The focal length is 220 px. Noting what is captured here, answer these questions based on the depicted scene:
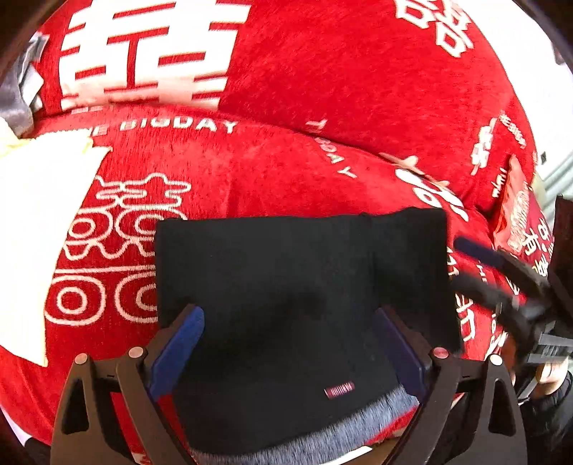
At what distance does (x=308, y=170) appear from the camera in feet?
1.088

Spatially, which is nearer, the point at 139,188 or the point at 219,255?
the point at 219,255

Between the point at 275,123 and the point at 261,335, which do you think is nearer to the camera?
the point at 261,335

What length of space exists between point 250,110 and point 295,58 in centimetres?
12.6

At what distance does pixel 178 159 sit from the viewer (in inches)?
10.05

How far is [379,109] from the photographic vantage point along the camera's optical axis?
0.340m

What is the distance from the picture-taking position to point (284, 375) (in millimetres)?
131

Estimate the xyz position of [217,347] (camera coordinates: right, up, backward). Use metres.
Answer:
(-0.047, -0.070, -0.133)

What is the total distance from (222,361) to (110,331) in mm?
103

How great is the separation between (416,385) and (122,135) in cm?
39.6

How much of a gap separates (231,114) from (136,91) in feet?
0.625

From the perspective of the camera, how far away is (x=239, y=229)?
0.176 meters

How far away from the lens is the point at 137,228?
0.183 metres

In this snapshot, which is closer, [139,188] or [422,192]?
[139,188]

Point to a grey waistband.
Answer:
[357, 427]

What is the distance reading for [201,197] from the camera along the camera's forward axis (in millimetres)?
248

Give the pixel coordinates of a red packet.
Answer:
(516, 215)

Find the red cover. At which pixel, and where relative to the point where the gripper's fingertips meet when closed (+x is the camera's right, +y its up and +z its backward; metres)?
(322, 89), offset (0.060, 0.301, -0.182)

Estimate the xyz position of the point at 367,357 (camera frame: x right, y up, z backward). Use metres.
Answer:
(0.063, -0.090, -0.150)

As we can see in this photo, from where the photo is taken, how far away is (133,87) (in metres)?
0.238

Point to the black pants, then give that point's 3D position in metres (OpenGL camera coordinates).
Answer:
(297, 293), at (0.007, -0.038, -0.166)
